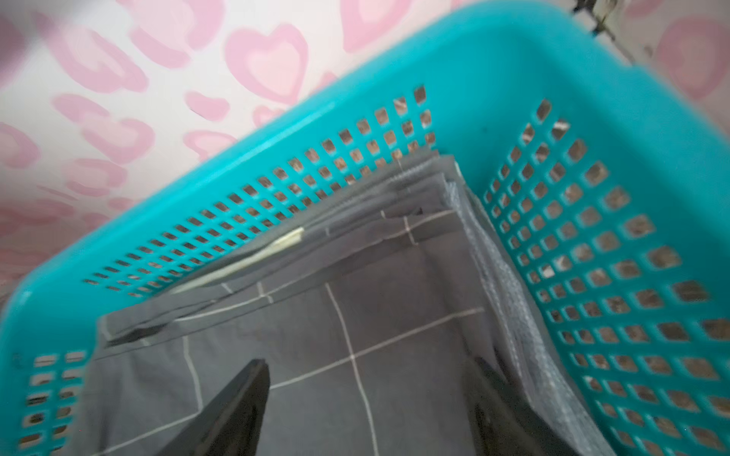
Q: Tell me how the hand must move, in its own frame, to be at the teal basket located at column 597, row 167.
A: Right by 8.4 cm, up by 6.5 cm, forward by 3.0 cm.
